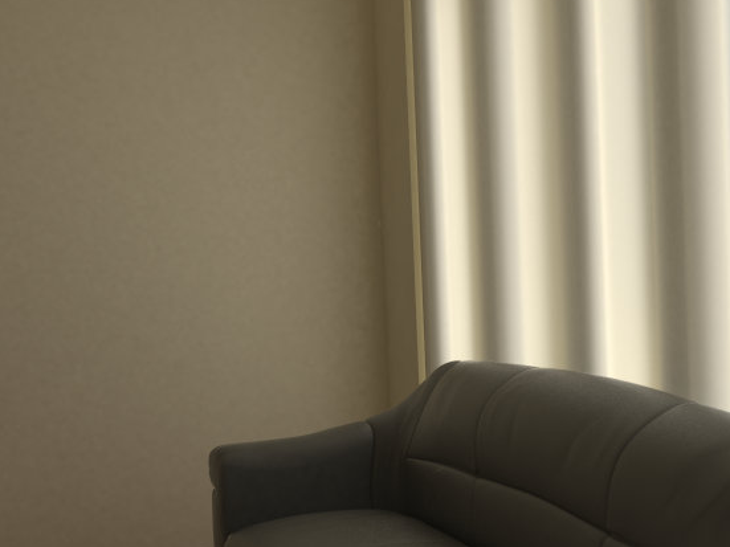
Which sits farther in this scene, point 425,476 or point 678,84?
point 425,476

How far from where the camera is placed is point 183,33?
15.8 feet

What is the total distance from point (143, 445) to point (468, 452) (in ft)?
6.02

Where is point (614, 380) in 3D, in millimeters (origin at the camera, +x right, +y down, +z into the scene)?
(657, 283, 3103)

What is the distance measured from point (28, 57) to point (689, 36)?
2.68m

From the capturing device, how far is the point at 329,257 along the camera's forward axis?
5.08 meters

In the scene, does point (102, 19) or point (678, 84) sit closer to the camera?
point (678, 84)

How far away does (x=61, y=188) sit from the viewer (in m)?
4.66

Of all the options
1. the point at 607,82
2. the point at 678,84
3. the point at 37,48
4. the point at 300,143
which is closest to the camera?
the point at 678,84

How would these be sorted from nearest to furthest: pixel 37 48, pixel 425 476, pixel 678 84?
pixel 678 84 → pixel 425 476 → pixel 37 48

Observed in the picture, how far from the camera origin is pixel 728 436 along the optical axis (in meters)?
2.56

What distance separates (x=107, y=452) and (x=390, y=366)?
125 centimetres

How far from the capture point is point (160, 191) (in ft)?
15.8

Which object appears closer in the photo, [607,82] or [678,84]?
[678,84]

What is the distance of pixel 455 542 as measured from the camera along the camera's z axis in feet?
11.1

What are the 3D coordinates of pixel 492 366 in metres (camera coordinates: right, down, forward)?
(0.40, 0.29, 3.66)

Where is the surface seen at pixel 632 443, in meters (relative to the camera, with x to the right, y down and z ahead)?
(0.63, 0.40, 2.76)

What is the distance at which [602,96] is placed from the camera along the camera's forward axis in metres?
3.44

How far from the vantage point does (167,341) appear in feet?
15.9

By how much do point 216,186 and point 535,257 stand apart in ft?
5.22

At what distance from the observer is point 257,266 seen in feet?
16.3

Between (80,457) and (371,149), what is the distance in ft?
5.83

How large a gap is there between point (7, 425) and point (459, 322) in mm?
1807
